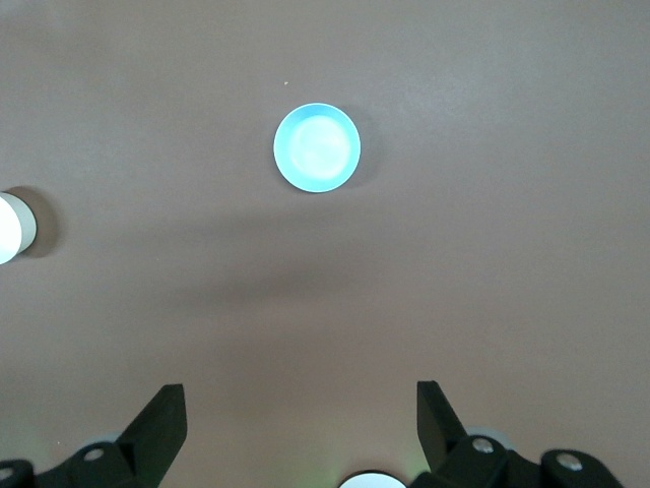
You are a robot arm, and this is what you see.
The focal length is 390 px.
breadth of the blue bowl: 120 millimeters
